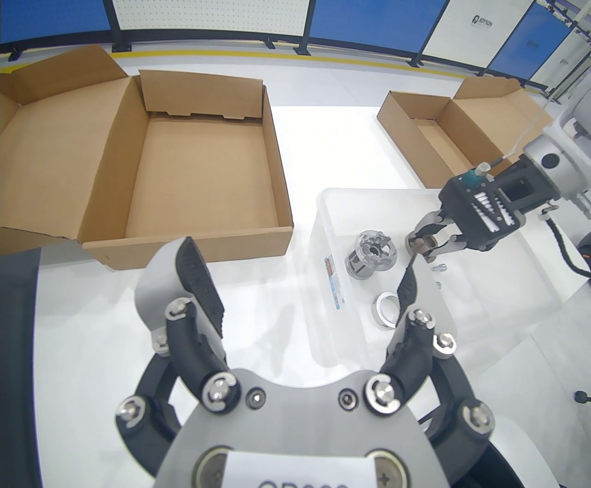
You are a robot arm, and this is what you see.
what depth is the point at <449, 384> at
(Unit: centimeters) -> approx. 7.2 cm
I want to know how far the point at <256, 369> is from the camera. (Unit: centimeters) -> approx. 25.2 cm
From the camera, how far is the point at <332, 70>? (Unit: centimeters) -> approx. 172.4 cm
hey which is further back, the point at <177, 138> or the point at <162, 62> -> the point at <162, 62>
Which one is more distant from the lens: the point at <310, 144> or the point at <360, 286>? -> the point at <310, 144>
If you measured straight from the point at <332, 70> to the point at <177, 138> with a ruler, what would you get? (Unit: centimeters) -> approx. 189.0 cm
